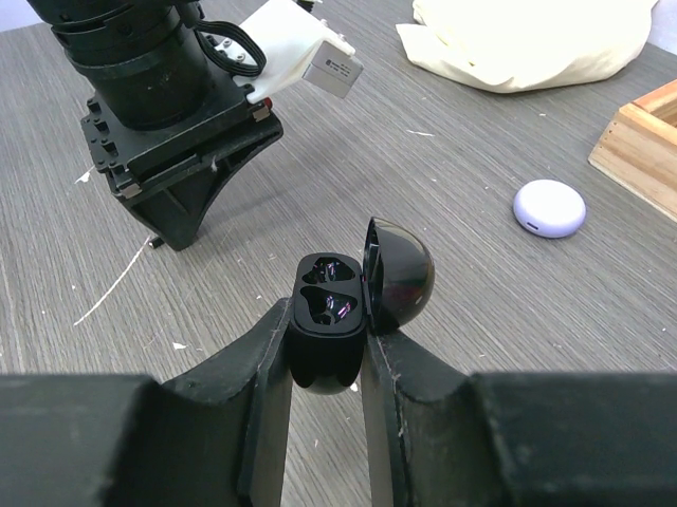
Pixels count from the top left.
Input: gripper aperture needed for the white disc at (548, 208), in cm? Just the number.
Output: 4.8
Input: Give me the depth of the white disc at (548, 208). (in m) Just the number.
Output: 0.293
